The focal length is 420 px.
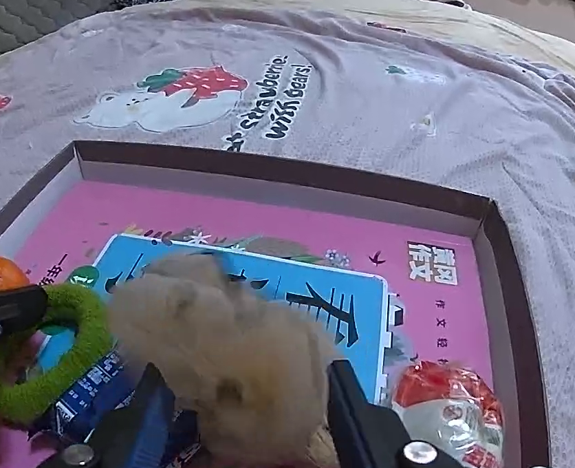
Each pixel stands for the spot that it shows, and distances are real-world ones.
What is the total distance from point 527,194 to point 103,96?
0.425 meters

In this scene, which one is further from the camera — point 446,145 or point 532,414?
point 446,145

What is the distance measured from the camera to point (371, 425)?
0.278ft

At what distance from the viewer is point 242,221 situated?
26.5 centimetres

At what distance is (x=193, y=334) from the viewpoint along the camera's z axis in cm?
11.3

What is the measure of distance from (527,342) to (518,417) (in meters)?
0.037

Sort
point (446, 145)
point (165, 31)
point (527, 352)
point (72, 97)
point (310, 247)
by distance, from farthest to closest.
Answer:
point (165, 31), point (72, 97), point (446, 145), point (310, 247), point (527, 352)

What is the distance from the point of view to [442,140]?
14.51 inches

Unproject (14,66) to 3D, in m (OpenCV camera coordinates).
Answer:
(-0.404, -0.265, 0.507)

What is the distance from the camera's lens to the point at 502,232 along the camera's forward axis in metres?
0.234

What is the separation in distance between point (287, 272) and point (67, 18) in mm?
981

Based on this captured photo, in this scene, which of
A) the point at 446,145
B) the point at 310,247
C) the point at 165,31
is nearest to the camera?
the point at 310,247

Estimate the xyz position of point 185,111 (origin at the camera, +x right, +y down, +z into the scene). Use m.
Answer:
(-0.095, -0.118, 0.383)

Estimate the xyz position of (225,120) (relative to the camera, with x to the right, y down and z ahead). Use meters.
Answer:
(-0.055, -0.104, 0.373)

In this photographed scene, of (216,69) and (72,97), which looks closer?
(72,97)

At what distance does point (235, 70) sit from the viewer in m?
0.465

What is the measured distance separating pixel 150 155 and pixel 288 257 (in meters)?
0.125

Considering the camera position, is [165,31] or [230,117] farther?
[165,31]

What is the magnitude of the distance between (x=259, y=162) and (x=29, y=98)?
34.1 cm

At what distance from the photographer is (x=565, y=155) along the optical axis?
0.368 meters

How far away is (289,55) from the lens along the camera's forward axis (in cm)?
51.9

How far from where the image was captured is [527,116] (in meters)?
0.432

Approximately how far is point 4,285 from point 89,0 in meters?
1.060
